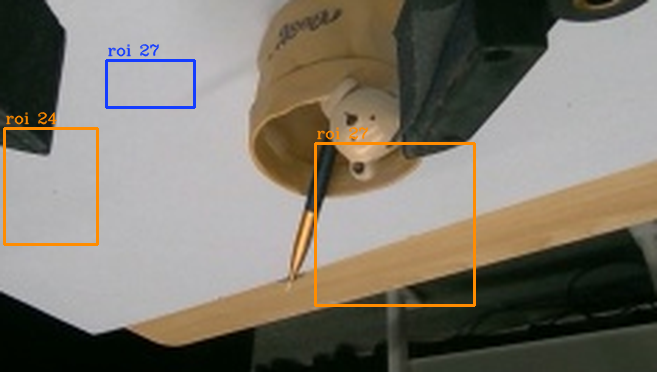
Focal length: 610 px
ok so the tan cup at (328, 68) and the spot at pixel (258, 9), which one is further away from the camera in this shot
the spot at pixel (258, 9)
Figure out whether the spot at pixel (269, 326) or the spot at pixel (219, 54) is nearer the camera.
the spot at pixel (219, 54)
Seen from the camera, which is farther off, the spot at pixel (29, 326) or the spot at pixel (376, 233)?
the spot at pixel (29, 326)
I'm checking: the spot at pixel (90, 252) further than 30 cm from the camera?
yes
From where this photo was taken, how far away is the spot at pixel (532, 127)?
around 35.6 cm
